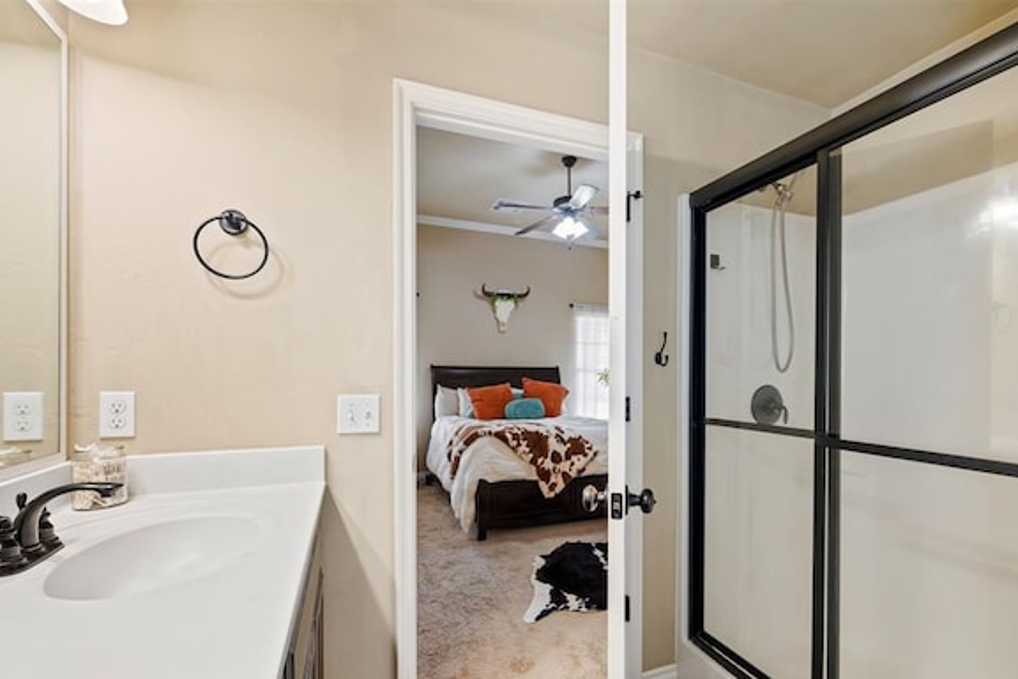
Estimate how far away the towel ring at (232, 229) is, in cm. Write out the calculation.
Opposite edges: (191, 245), (270, 246)
True size ≈ 22.5 cm
Size in pixels = √((270 − 191)² + (246 − 245)²) = 79 px
Focal length ≈ 490 px
Depth = focal length × true size / size in pixels = 490 × 22.5 / 79 = 139.6 cm
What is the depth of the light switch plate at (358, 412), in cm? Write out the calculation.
Opposite edges: (336, 413), (380, 413)
True size ≈ 13.9 cm
Size in pixels = 380 − 336 = 44 px
Depth = focal length × true size / size in pixels = 490 × 13.9 / 44 = 154.8 cm
